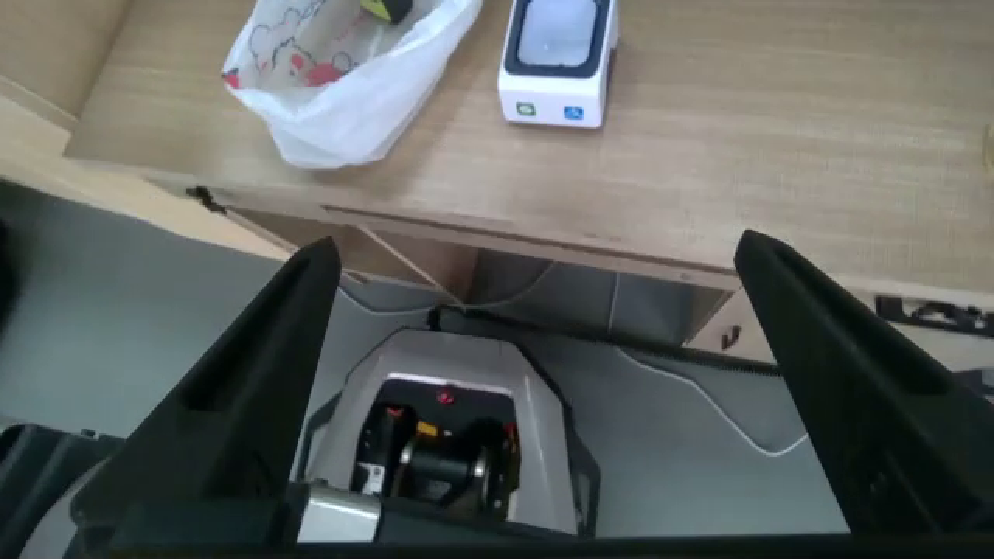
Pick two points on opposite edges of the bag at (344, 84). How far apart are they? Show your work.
Real size ≈ 19.5 cm
Endpoints: (227, 84), (435, 84)
Size in pixels = 435 - 227 = 208 px
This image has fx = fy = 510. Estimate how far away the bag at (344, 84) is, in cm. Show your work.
Distance from the camera = focal length · real size / size in pixels = 510 · 19.5 / 208 = 47.8 cm
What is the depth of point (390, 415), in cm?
103.4
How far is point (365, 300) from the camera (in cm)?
129.6
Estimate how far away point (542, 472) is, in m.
0.91
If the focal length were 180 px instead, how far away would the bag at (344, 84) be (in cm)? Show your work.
Distance from the camera = focal length · real size / size in pixels = 180 · 19.5 / 208 = 16.9 cm
